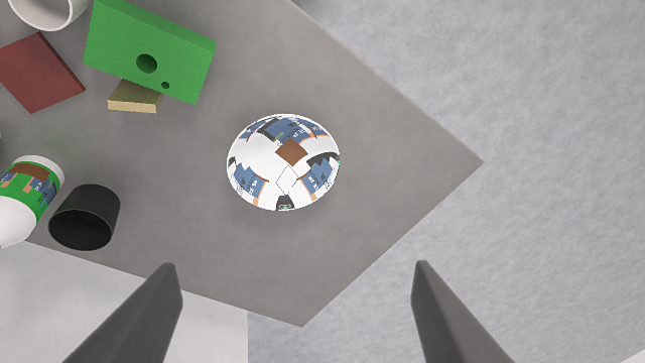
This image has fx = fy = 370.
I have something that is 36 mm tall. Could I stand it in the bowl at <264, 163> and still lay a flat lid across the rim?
Yes.

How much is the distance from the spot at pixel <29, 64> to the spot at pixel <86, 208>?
181 mm.

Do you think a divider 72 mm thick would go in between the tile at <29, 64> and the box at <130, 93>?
No.

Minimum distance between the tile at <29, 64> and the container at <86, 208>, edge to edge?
115 mm.

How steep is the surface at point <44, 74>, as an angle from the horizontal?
0 degrees.

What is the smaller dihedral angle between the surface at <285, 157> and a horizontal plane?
0 degrees.

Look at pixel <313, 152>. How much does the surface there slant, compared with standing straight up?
48 degrees.

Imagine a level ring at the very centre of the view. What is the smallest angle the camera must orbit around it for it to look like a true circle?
37 degrees.

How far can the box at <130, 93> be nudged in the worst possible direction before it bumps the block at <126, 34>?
4 mm.

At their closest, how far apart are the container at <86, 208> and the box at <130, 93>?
157 mm.

